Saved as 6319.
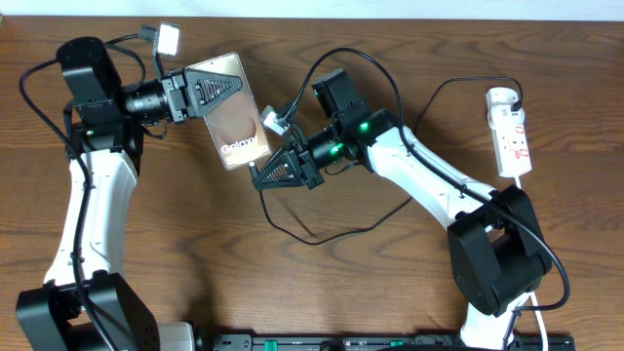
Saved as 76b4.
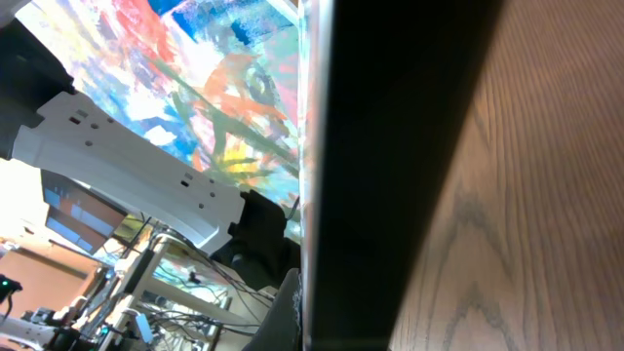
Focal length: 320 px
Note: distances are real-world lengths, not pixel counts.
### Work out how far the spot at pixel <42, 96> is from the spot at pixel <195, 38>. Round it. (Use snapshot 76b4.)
About 0.67 metres

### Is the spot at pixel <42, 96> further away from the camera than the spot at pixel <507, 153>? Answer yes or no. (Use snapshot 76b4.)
No

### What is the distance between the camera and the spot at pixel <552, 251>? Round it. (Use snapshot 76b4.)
About 0.25 metres

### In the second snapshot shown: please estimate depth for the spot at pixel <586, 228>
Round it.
About 0.24 metres

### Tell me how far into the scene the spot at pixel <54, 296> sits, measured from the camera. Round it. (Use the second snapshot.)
About 3.39 metres

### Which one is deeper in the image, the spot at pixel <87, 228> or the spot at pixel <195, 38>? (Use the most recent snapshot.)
The spot at pixel <87, 228>

